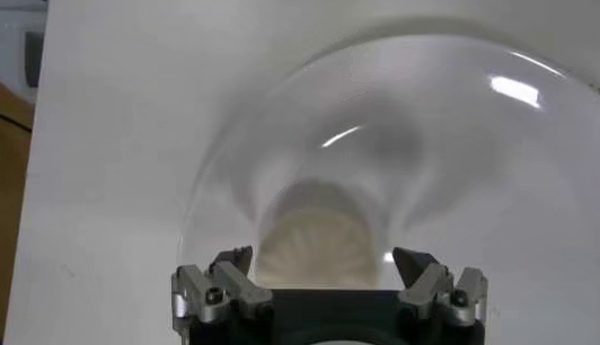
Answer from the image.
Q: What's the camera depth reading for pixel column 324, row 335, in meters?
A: 0.136
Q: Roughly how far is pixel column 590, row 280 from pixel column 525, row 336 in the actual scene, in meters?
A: 0.056
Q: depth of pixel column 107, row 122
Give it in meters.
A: 0.279
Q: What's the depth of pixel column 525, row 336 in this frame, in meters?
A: 0.244
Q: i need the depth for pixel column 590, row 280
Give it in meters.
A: 0.238
